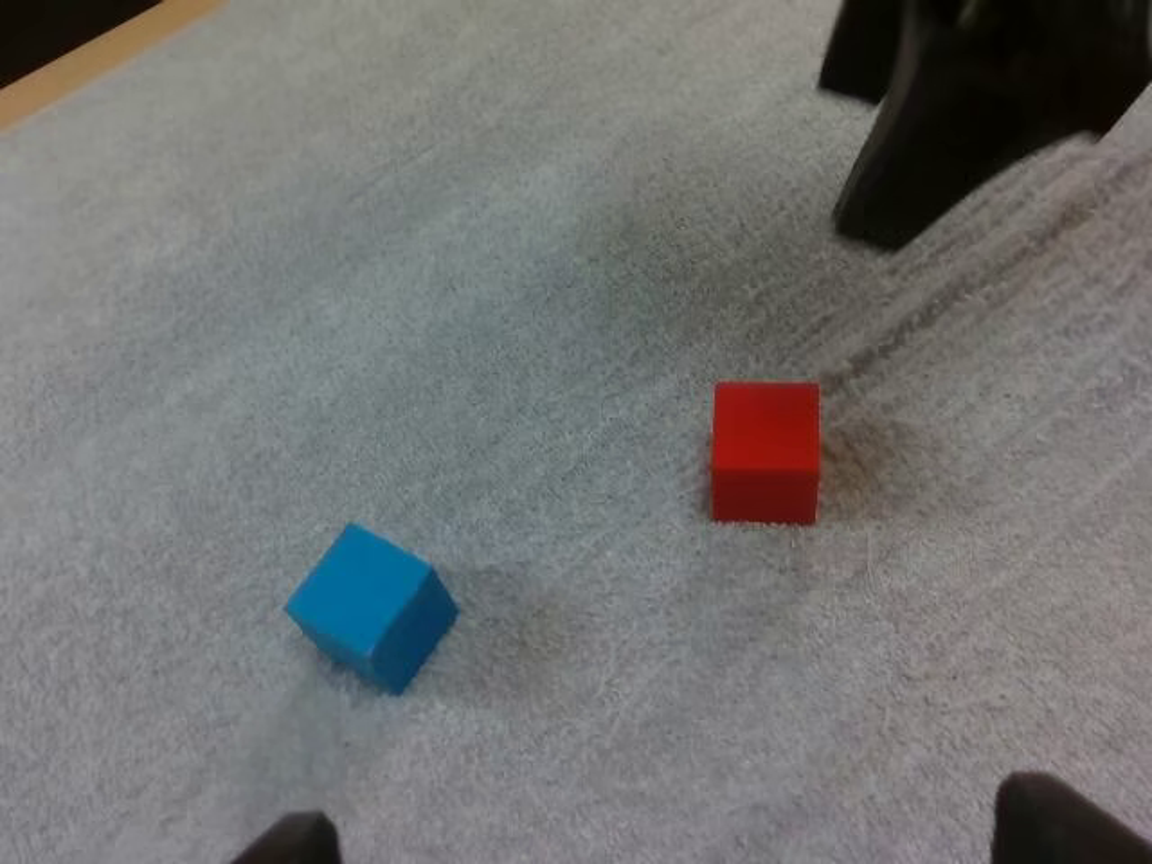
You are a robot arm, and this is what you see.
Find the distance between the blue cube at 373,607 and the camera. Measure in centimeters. Estimated at 28.8 cm.
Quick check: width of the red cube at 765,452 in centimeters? Best guess: 2.9 cm.
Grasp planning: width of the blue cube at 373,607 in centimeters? Roughly 4.0 cm.
